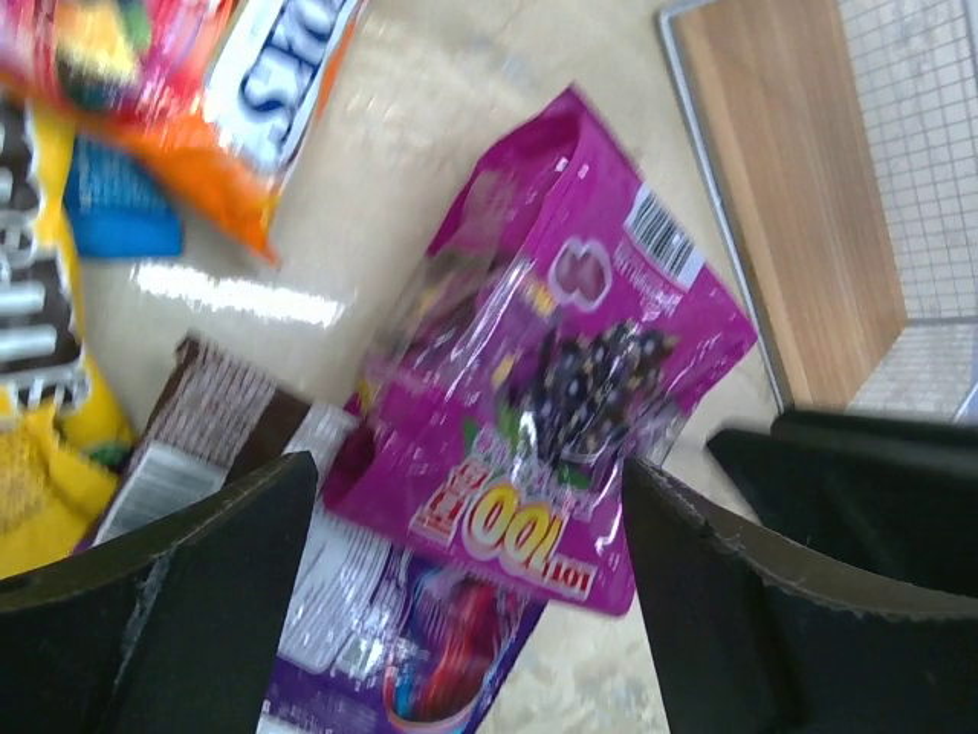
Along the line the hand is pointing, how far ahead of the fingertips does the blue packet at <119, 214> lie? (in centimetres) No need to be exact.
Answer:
7cm.
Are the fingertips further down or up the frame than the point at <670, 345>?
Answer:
Down.
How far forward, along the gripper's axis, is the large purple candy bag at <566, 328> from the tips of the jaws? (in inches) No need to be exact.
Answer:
3in.
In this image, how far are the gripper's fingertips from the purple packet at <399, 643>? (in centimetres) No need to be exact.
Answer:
10cm.
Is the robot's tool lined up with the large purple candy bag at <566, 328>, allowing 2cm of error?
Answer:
No.
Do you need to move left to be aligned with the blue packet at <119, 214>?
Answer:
Yes.
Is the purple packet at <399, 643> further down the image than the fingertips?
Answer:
Yes.
